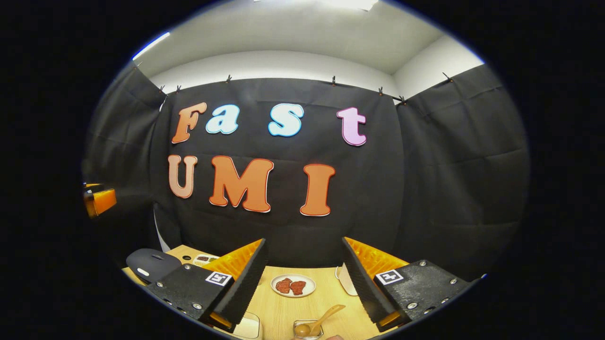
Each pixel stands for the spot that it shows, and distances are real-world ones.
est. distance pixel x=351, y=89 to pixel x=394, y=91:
1.407 m
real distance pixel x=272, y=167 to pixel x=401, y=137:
0.908 m
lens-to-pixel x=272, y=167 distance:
0.766 m
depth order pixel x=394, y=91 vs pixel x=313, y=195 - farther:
pixel x=394, y=91
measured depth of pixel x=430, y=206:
0.631 m
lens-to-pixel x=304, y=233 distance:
0.745 m
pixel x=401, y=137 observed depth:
0.911 m
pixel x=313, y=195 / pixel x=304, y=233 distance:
0.238 m
